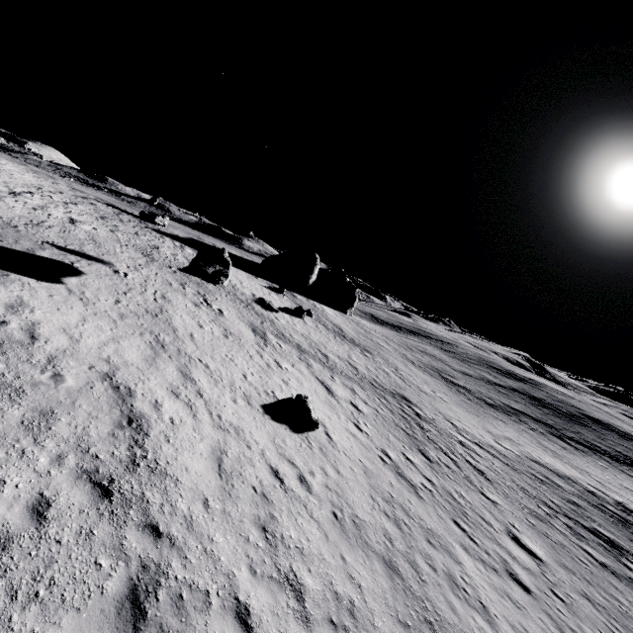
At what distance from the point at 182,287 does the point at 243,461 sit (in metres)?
15.1

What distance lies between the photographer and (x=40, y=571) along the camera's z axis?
4902 millimetres

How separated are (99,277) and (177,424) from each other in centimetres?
1035

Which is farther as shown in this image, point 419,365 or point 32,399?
point 419,365

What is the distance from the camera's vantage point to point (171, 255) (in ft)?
89.1

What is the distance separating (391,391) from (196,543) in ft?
75.7

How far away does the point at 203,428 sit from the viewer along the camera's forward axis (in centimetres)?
998

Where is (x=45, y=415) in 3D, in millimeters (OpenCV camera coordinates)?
(-6229, 2281, 7262)

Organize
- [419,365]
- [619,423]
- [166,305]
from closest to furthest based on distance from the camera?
1. [166,305]
2. [419,365]
3. [619,423]

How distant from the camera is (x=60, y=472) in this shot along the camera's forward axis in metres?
6.37

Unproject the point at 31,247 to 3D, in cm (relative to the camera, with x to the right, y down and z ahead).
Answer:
(-1302, -314, 1445)

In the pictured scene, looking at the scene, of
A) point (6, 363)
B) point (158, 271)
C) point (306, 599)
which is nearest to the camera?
point (306, 599)

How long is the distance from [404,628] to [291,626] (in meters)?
3.18

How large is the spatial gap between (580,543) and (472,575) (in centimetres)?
1112

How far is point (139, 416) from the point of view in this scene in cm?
890

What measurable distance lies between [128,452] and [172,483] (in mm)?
1313

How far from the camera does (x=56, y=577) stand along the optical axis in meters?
4.95

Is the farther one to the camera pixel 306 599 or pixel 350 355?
pixel 350 355

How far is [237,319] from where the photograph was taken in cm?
2198

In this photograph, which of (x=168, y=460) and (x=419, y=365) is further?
(x=419, y=365)

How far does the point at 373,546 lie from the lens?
9.42 meters

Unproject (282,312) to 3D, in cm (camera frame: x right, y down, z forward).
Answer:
(-353, -46, 3275)

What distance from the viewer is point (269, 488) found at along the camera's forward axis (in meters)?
9.25
